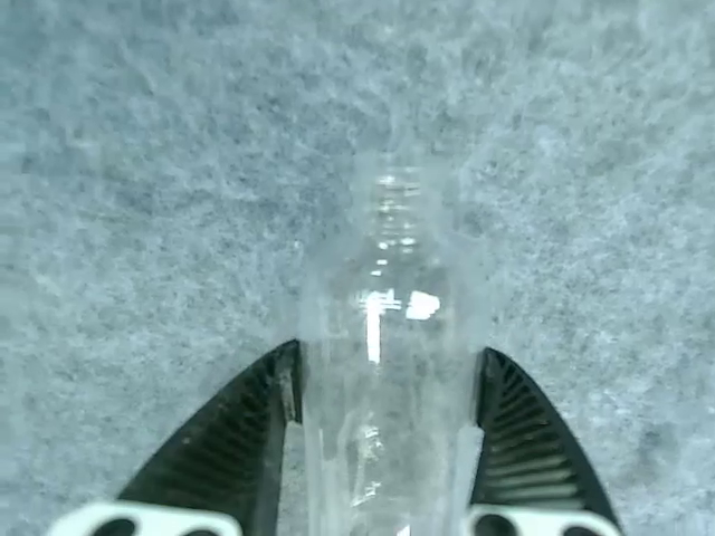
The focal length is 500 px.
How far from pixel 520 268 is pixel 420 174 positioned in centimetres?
3.5

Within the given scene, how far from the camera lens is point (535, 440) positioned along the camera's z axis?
0.092m

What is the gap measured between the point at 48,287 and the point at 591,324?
0.463 feet

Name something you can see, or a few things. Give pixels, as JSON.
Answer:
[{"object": "clear bottle", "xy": [385, 324]}]

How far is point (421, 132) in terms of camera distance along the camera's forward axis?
0.368 feet

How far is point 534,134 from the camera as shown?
11.2 centimetres

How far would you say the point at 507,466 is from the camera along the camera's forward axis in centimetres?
8.7

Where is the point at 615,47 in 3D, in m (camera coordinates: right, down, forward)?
(0.051, -0.046, 0.104)

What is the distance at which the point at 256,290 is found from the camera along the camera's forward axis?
130 mm

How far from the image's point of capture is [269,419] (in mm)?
98

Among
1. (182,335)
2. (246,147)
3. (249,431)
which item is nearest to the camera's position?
(249,431)

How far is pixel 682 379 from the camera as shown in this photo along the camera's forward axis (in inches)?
5.37

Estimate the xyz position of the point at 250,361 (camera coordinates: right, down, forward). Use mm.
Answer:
(-33, 26, 139)

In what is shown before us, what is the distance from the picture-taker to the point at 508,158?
114mm

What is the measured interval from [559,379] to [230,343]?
0.090m

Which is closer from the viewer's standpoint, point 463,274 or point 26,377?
point 463,274

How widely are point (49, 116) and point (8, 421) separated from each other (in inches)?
3.76

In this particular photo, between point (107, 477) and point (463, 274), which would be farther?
point (107, 477)
